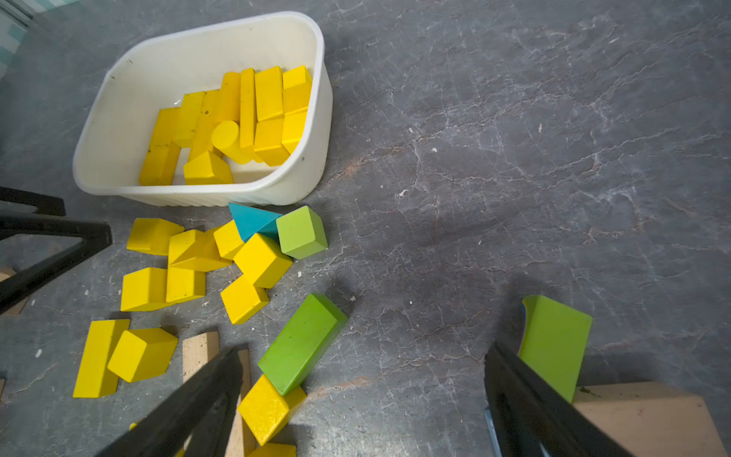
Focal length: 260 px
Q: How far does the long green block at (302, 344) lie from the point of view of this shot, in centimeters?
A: Roughly 18.3cm from the viewpoint.
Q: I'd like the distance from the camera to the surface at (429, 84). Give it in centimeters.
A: About 25.4cm from the camera.
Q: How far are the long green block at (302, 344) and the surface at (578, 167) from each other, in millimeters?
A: 246mm or so.
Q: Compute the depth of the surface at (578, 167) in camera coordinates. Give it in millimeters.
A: 201mm, roughly.
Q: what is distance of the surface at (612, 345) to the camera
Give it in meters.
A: 0.166m from the camera.
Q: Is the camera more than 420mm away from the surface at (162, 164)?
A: no
